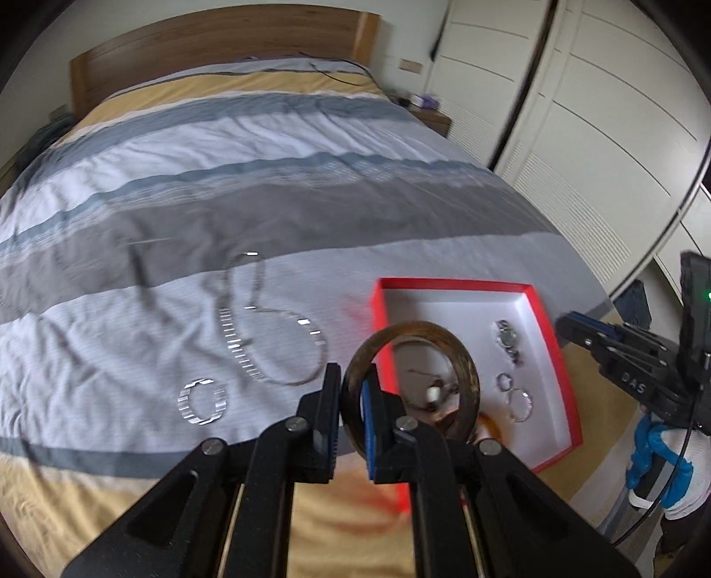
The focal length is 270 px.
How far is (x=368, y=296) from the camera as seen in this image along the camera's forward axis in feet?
0.90

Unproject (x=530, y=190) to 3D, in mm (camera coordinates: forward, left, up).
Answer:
(1048, -869, 528)

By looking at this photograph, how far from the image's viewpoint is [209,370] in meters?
0.20

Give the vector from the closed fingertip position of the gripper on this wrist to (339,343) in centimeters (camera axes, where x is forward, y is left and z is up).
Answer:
(10.9, 1.1, -0.4)

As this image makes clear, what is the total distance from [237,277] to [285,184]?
0.19 metres

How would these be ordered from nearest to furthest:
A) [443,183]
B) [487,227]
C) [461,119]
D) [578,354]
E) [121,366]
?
[121,366], [578,354], [487,227], [443,183], [461,119]

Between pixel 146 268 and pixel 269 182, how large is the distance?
8.66 inches

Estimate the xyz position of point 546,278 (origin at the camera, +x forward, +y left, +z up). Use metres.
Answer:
(0.350, -0.306, 0.033)

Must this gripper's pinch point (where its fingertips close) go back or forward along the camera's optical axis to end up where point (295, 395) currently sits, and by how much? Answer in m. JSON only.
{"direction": "forward", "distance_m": 0.075}

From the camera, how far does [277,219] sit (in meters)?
0.32

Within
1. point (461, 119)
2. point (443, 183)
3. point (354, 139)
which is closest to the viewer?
point (443, 183)

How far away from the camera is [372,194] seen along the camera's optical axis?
386mm

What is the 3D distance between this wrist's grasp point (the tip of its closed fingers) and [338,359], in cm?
10.2

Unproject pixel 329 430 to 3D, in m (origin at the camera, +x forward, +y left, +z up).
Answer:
(0.076, 0.007, -0.040)

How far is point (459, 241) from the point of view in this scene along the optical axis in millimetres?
352

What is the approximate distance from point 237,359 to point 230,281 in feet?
0.28

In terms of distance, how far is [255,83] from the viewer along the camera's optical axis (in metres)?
0.82

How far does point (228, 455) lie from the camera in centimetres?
6.2

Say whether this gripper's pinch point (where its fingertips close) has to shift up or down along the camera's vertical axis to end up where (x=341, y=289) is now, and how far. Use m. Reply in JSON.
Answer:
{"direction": "up", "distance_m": 0.045}

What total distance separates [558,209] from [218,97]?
149.0 centimetres

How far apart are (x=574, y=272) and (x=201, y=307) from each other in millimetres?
589

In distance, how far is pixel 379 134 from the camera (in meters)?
0.62

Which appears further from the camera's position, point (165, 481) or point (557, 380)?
point (557, 380)

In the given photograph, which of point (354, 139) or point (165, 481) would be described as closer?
point (165, 481)

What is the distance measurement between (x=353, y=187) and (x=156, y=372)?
0.36 m

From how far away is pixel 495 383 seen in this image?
24.3 centimetres

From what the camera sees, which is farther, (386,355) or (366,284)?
(366,284)
